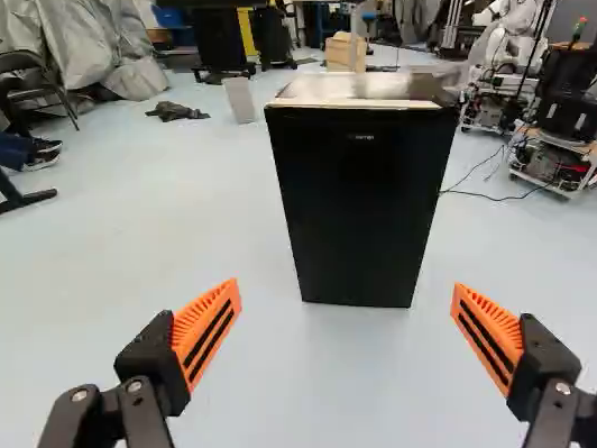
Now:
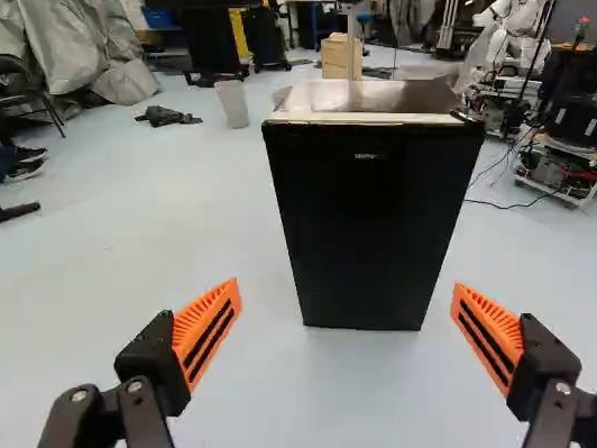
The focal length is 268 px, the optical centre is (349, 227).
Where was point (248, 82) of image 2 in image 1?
[255, 80]
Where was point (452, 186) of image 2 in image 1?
[434, 167]
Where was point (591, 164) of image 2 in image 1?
[583, 158]
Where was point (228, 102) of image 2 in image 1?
[235, 99]
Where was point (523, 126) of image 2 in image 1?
[517, 121]
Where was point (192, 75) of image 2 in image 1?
[201, 73]
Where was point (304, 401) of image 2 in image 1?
[299, 366]
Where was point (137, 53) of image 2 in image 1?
[148, 50]
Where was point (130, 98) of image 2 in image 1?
[141, 94]
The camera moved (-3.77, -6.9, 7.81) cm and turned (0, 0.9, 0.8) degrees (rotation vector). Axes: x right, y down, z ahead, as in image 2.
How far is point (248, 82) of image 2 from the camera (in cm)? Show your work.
Same point in image 1: (255, 80)
Lens distortion: small
Corrected for the turn = (255, 80) rotated by (0, -0.9, -0.8) degrees = (248, 81)
Disparity in y = 81 - 82 = -1 px, too small to triangulate
Depth: about 410.4 cm
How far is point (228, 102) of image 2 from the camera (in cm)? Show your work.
Same point in image 1: (235, 99)
Lens distortion: small
Corrected for the turn = (235, 99) rotated by (0, -0.9, -0.8) degrees = (228, 100)
Disparity in y = 100 - 102 = -2 px, too small to triangulate
Depth: about 251.5 cm
